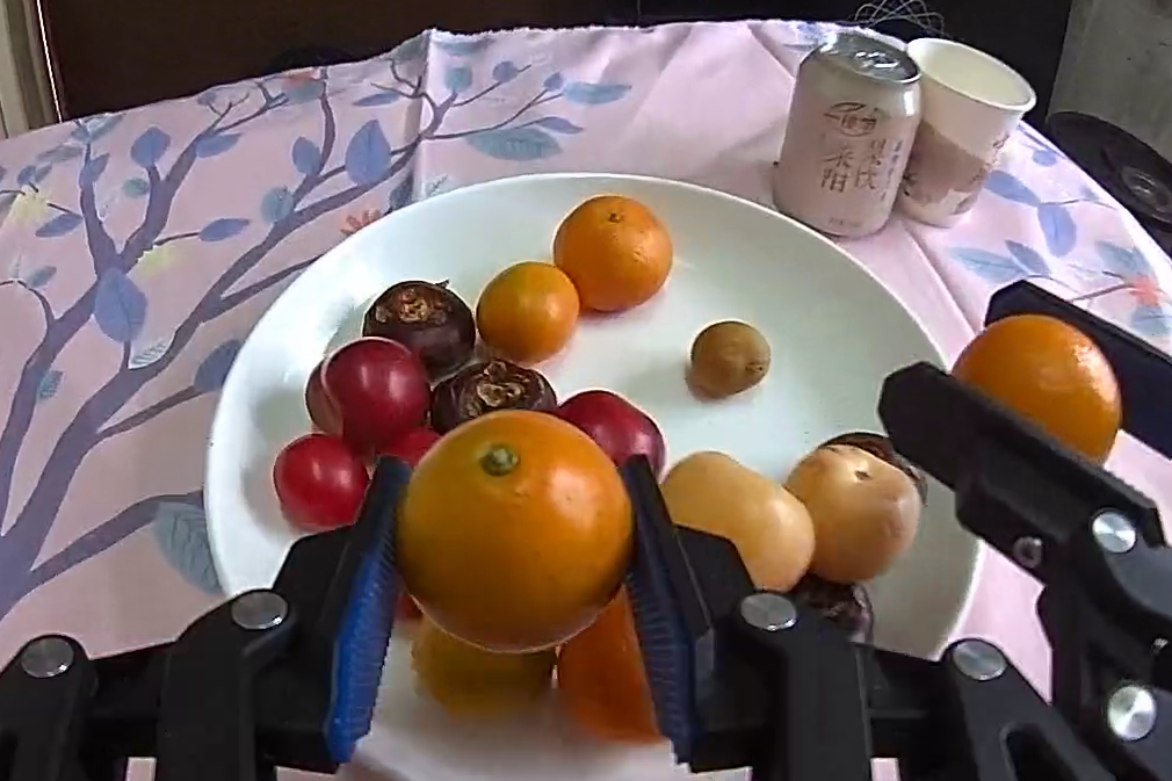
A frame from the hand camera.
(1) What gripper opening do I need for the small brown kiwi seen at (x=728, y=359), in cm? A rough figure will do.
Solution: 3 centimetres
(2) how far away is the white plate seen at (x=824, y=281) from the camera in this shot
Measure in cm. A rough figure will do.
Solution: 27 centimetres
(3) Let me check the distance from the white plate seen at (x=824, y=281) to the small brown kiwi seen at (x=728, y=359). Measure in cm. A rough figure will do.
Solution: 6 centimetres
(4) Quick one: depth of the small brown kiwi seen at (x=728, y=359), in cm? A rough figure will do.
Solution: 25 centimetres
